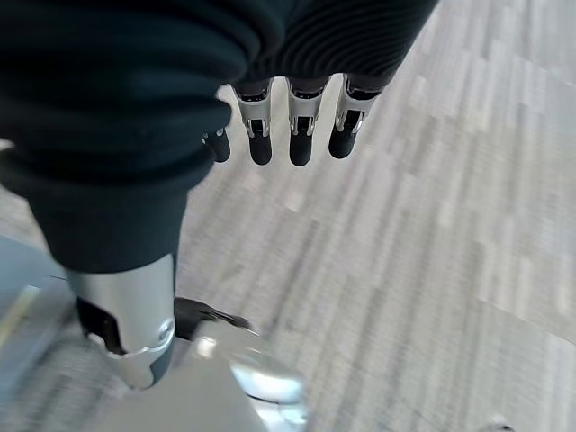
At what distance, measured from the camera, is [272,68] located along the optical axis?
65 mm

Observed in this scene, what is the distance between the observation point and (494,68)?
0.912 metres

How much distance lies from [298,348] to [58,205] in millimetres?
518

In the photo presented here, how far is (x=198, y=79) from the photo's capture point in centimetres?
6.6

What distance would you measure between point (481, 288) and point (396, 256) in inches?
8.56

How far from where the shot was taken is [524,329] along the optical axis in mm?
641

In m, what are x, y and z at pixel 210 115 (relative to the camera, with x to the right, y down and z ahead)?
(-0.017, -0.029, 0.074)

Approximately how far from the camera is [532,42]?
3.290 feet

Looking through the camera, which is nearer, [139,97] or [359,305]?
[139,97]

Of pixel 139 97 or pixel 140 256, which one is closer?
pixel 139 97

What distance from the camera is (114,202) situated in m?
0.076

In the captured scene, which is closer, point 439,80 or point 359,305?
point 359,305

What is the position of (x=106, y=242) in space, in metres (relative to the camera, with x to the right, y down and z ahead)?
(-0.051, 0.004, 0.086)

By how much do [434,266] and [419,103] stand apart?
47.5 cm

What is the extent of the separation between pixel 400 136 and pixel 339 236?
1.165 ft

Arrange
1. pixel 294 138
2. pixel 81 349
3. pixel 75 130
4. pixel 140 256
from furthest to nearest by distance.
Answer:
pixel 81 349 → pixel 294 138 → pixel 140 256 → pixel 75 130

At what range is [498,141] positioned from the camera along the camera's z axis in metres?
0.823

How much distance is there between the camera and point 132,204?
0.077 metres

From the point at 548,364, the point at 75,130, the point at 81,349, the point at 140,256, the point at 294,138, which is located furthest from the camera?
the point at 548,364

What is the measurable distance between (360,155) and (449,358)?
49.1 cm

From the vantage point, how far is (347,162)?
0.692 metres

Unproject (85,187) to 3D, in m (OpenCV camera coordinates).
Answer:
(-0.047, -0.010, 0.071)

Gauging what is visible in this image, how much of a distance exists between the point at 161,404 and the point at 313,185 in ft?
1.708
